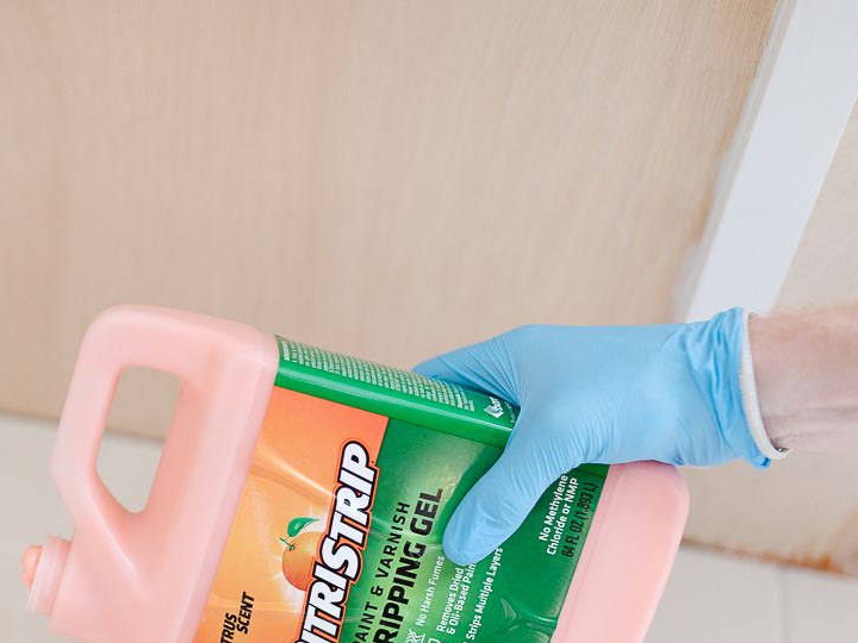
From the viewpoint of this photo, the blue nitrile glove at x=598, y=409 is 86 cm away.
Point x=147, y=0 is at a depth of 99 cm.
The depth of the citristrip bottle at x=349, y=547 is 88 cm.
